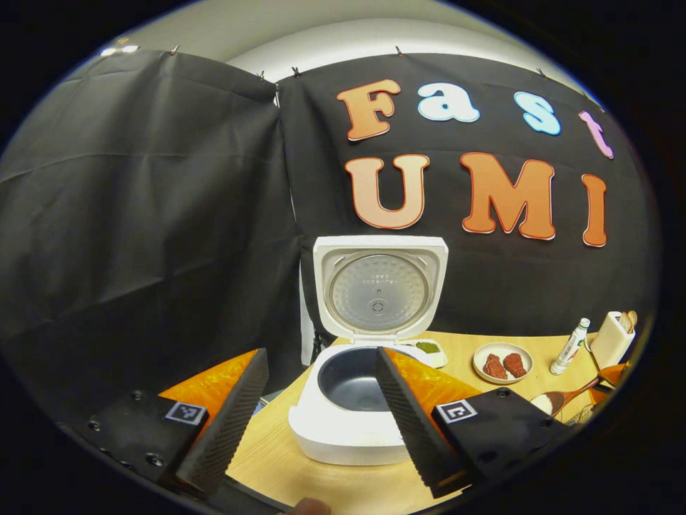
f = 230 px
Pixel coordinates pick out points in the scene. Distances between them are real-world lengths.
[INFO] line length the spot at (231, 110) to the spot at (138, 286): 0.78 m.
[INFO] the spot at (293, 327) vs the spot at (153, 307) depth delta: 0.67 m.
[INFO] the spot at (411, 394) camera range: 0.09 m.
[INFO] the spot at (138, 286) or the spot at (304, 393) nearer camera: The spot at (304, 393).
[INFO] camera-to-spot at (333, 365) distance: 0.38 m.
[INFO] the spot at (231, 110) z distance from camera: 0.64 m.
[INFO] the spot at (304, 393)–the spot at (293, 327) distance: 0.83 m.
